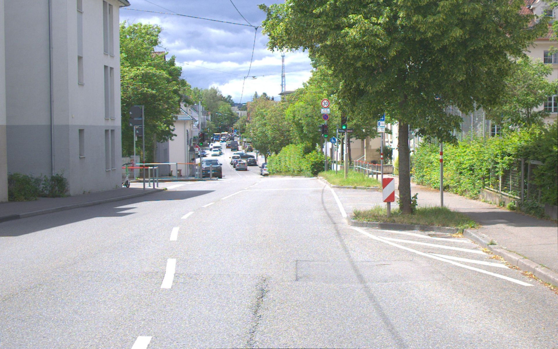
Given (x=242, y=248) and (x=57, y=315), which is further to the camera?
(x=242, y=248)

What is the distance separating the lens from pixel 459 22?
19468 millimetres

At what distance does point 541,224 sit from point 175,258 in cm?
828

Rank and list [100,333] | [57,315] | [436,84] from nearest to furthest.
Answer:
[100,333] → [57,315] → [436,84]

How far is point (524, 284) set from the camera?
1177 cm

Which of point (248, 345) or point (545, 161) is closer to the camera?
point (248, 345)

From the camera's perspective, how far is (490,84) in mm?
22025

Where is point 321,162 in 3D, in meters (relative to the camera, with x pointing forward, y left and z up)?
(66.68, -2.99, 0.55)

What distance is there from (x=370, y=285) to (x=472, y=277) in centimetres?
139

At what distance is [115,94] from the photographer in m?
44.8

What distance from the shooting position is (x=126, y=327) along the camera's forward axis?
29.1 feet

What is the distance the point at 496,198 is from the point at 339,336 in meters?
19.2

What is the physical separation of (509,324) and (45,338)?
4148 millimetres

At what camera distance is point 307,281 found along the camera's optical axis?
1227 cm

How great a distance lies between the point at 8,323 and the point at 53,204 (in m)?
21.0

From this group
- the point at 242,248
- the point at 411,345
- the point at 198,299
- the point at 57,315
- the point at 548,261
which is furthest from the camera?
the point at 242,248

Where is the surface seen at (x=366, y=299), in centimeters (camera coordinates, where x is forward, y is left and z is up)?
(1070, -96, -137)

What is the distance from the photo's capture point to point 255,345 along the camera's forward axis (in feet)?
26.7

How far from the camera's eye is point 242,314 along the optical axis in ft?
31.6

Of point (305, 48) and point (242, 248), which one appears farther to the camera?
point (305, 48)

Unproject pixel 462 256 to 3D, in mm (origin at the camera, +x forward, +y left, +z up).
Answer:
(15042, -2806, -1287)

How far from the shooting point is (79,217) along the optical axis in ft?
79.8

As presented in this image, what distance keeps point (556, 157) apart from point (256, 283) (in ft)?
33.4
